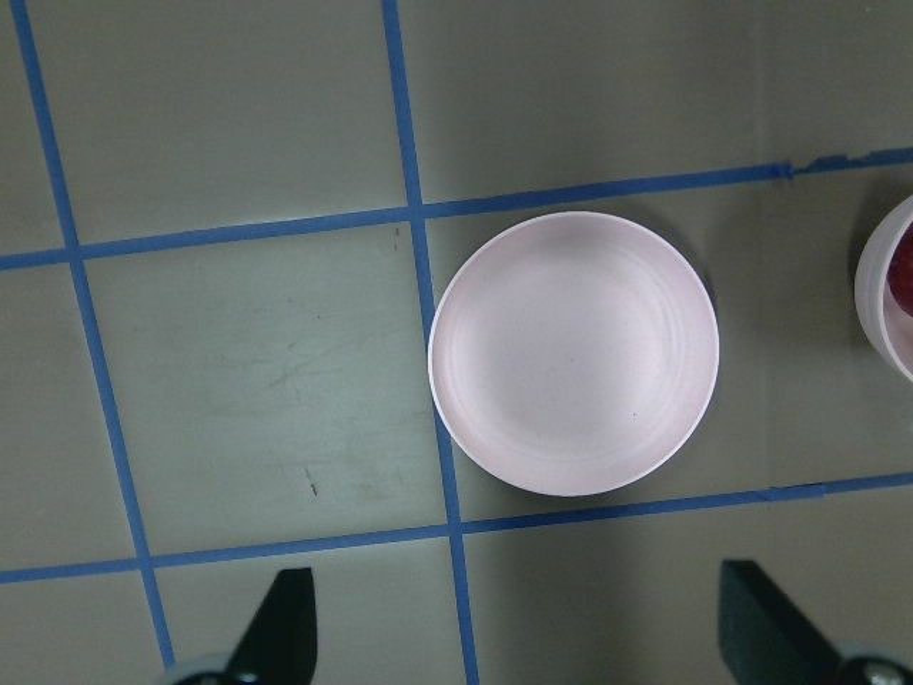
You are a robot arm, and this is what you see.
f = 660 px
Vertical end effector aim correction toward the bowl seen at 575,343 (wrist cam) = up
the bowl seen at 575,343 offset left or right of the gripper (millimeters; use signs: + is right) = 70
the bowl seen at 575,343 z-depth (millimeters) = 474
